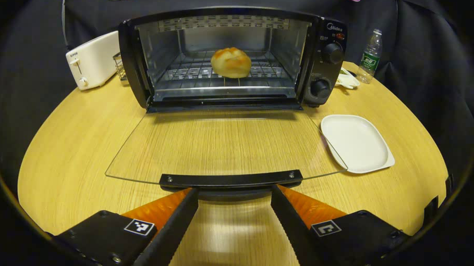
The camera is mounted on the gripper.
In the real world, how wide is the golden bread roll located at [231, 62]?
a) 4.3 centimetres b) 9.8 centimetres c) 6.5 centimetres
c)

What's the as-the-crow-flies distance from the black electric oven located at [324, 62] to the empty white plate located at [357, 142]?
a) 9.4 centimetres b) 15.8 centimetres
b)

Please report the distance between the lens and the golden bread roll located at [231, 62].
a) 7.9 centimetres b) 24.6 centimetres c) 13.9 centimetres d) 4.4 centimetres
b)

